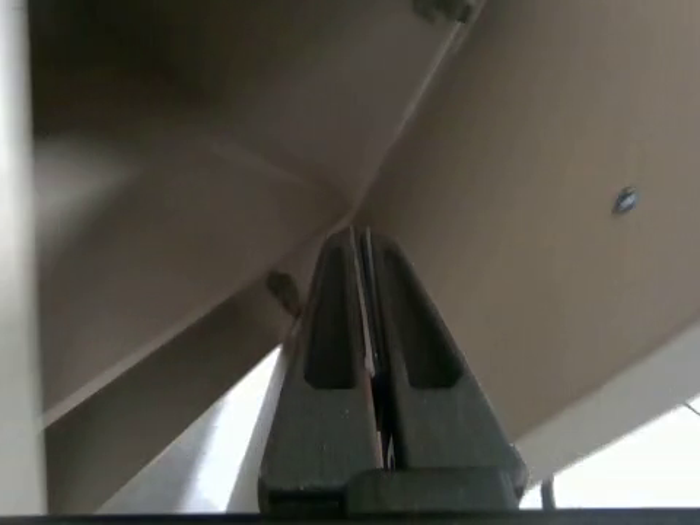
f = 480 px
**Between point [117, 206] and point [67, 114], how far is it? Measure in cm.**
Straight line: 14.3 cm.

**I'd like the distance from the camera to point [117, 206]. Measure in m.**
0.394 m, roughly.

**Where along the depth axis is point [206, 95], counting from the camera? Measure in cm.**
I'd estimate 55.0 cm.

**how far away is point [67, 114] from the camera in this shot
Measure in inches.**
Around 17.9 in.

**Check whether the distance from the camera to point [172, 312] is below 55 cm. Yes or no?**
yes

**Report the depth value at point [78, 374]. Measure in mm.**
Maybe 282 mm.

